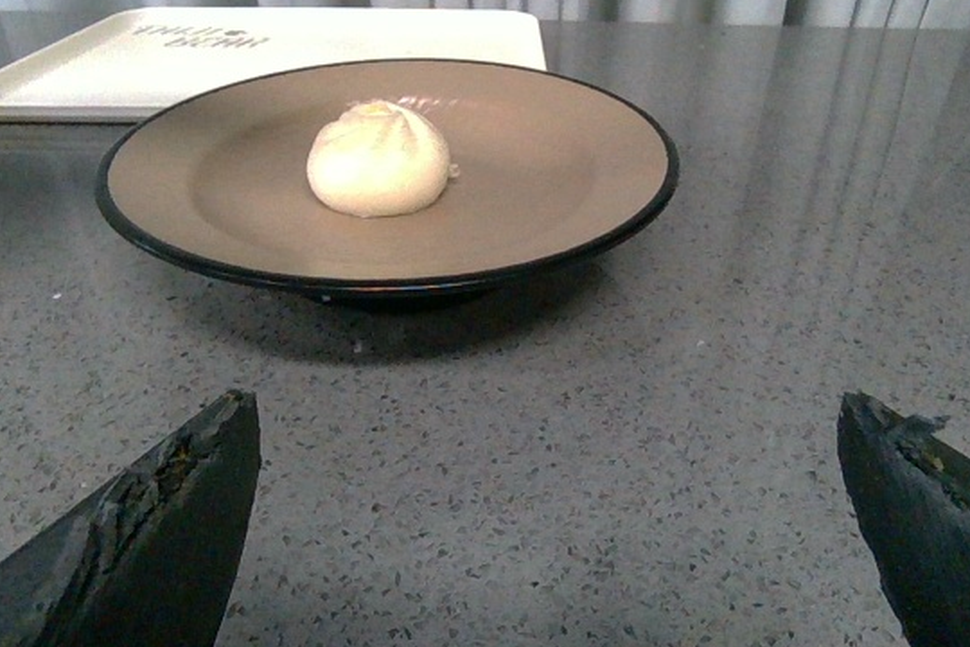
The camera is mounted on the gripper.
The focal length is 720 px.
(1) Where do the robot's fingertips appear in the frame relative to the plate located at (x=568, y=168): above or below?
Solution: below
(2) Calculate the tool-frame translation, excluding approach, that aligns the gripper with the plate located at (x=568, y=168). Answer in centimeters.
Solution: 3.2 cm right; 5.4 cm down
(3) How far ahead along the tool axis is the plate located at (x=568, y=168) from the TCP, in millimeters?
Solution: 211 mm
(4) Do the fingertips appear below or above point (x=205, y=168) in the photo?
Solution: below
